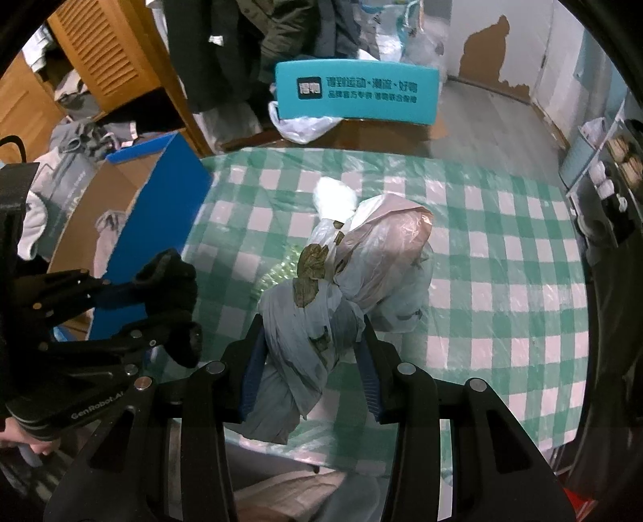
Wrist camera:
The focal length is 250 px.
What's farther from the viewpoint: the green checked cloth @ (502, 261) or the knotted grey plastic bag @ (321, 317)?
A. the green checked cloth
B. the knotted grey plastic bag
A.
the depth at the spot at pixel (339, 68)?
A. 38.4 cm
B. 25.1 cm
A.
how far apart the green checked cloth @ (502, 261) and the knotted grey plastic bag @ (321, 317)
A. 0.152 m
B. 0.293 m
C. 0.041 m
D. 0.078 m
B.
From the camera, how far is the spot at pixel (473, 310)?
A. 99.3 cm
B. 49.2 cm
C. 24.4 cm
C.
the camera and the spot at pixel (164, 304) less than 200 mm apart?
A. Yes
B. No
A.
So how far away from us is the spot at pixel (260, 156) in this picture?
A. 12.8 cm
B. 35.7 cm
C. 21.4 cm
B.
